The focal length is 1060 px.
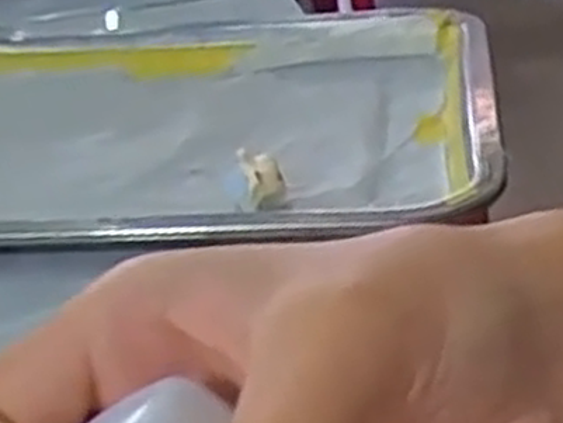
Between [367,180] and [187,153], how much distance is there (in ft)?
0.287

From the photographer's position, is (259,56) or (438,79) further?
(259,56)

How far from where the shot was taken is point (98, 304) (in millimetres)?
184

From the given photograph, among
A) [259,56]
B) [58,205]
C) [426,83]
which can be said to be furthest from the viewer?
[259,56]

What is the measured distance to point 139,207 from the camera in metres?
0.447

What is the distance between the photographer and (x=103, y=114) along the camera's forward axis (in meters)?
0.536

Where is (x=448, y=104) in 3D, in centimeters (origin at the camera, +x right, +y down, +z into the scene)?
(7.8, -5.0, 50.2)

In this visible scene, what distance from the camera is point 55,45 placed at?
2.051ft

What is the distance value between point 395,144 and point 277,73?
12.1cm

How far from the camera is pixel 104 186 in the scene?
455mm

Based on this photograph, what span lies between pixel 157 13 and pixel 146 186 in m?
0.345

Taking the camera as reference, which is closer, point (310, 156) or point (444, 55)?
point (310, 156)

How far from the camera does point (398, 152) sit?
46.3 cm

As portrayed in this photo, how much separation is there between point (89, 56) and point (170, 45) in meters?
0.048

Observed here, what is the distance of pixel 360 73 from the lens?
565 mm

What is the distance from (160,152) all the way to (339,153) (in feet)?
0.265

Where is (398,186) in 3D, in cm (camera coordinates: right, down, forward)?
(4.7, -1.0, 43.0)

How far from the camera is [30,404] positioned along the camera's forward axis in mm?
177

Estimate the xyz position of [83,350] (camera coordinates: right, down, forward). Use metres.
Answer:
(-0.034, 0.024, 0.180)

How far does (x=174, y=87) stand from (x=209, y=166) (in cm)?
11.8

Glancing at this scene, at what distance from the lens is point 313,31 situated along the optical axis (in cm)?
60.2

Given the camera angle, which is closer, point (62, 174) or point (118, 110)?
point (62, 174)

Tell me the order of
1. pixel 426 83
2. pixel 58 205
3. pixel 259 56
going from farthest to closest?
pixel 259 56 > pixel 426 83 > pixel 58 205
